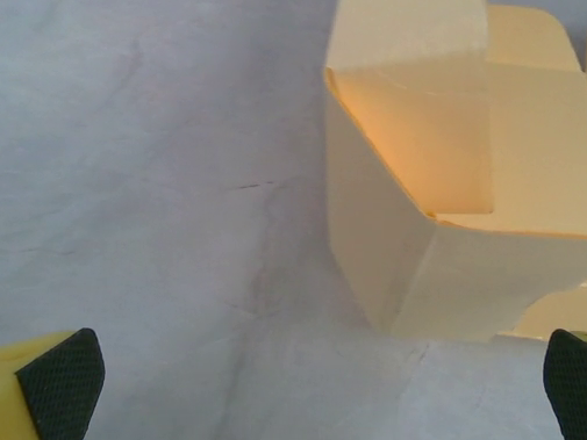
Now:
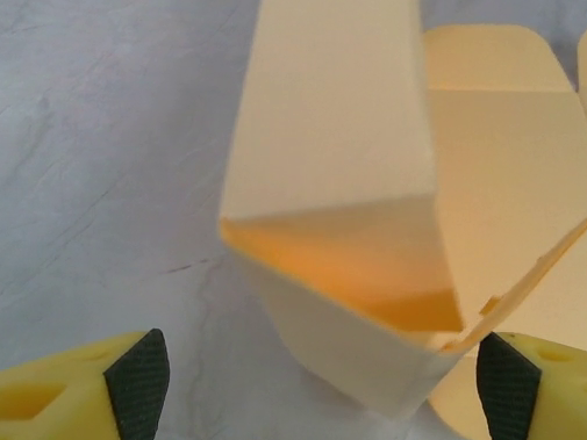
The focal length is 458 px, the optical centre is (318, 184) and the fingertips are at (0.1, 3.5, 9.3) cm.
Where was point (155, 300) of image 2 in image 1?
[228, 208]
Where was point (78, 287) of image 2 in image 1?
[164, 192]
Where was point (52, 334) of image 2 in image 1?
[142, 225]
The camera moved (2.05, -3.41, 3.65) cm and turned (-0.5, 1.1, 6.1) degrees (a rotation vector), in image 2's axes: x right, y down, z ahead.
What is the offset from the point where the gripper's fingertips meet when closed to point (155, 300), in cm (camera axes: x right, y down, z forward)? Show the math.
In image 1: (228, 208)
Lens distortion: small
With the camera's turn undone = (228, 208) rotated by (0.5, -1.1, -6.1) degrees = (222, 214)
Disparity in y = 214 - 300 = -86 px
Pixels from centre = 214 - 184 = 30 px
Depth = (focal length * move down - pixels from centre * move ahead) / disparity = (458 * (-3.41) - 30 * 3.65) / (-86) = (-1561.78 - 109.5) / (-86) = -1671.28 / (-86) = 19.4 cm
Right of the camera = (x - centre x) * depth / focal length = (155 - 318) * 19.4 / 458 = -6.9 cm
Down from the camera = (y - centre y) * depth / focal length = (300 - 184) * 19.4 / 458 = 4.9 cm
Offset = (right, down, depth) - fingertips = (-6.9, 4.9, 19.4) - (0.1, 3.5, 9.3) = (-7.0, 1.4, 10.1) cm
Is that point where the fingertips would close? no
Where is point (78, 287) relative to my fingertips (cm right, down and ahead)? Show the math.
In image 1: (164, 192)
Lens distortion: small
With the camera's turn undone = (164, 192) rotated by (0.5, -1.1, -6.1) degrees = (156, 205)
Disparity in y = 205 - 287 = -82 px
Pixels from centre = 205 - 184 = 21 px
Depth = (focal length * move down - pixels from centre * move ahead) / disparity = (458 * (-3.41) - 21 * 3.65) / (-82) = (-1561.78 - 76.65) / (-82) = -1638.43 / (-82) = 20.0 cm
Right of the camera = (x - centre x) * depth / focal length = (78 - 318) * 20.0 / 458 = -10.5 cm
Down from the camera = (y - centre y) * depth / focal length = (287 - 184) * 20.0 / 458 = 4.5 cm
Offset = (right, down, depth) - fingertips = (-10.5, 4.5, 20.0) - (0.1, 3.5, 9.3) = (-10.6, 1.0, 10.7) cm
Is that point where the fingertips would close? no
